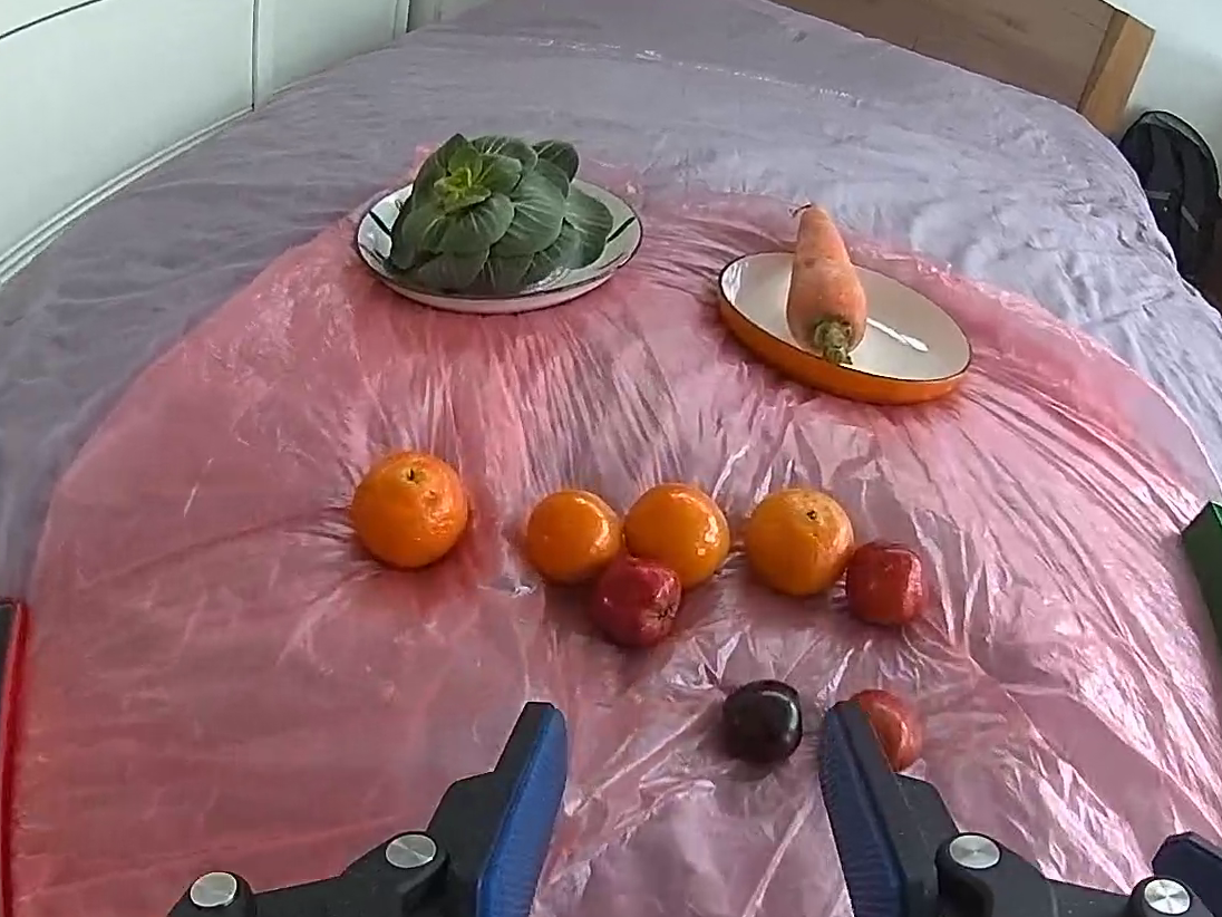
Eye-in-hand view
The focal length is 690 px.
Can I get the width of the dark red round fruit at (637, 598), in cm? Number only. 3.2
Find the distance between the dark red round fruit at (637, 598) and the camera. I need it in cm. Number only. 24.2
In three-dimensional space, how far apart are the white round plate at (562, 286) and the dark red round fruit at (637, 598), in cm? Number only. 21.8
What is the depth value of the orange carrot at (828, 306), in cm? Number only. 37.1
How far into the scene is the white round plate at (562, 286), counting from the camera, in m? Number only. 0.371
